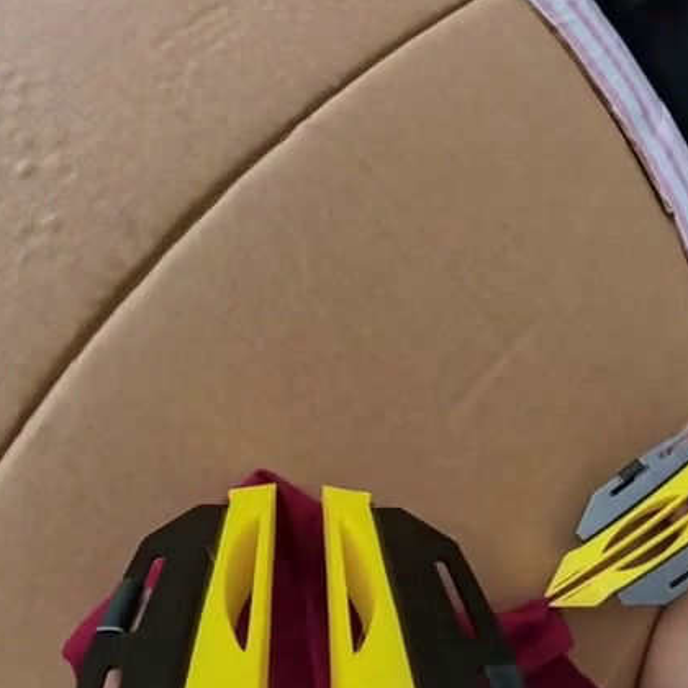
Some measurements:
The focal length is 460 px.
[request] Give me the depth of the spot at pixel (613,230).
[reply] The estimated depth of the spot at pixel (613,230) from the camera is 0.564 m.
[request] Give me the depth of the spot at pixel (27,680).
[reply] The estimated depth of the spot at pixel (27,680) from the camera is 0.266 m.
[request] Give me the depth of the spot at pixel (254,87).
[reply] The estimated depth of the spot at pixel (254,87) from the camera is 0.391 m.
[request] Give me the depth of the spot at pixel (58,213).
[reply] The estimated depth of the spot at pixel (58,213) from the camera is 0.321 m.
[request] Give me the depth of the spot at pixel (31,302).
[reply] The estimated depth of the spot at pixel (31,302) from the camera is 0.309 m.
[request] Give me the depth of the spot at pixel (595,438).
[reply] The estimated depth of the spot at pixel (595,438) from the camera is 0.541 m.
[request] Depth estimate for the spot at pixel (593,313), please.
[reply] The depth of the spot at pixel (593,313) is 0.541 m.
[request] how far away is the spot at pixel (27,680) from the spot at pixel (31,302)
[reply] The actual distance between the spot at pixel (31,302) and the spot at pixel (27,680) is close to 0.328 m.
